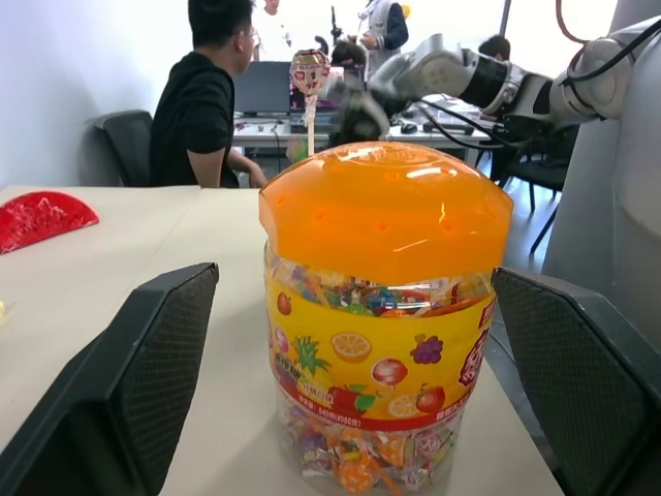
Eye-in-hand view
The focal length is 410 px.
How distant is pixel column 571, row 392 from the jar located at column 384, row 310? 0.108 metres.
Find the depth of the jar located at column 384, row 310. 0.176 metres.
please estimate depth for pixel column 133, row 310 0.070 metres.
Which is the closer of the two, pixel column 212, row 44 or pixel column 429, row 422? Pixel column 429, row 422.
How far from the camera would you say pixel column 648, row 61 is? 0.331 metres.
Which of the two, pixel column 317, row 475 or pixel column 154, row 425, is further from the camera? Pixel column 317, row 475.
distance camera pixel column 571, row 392 0.070 metres.
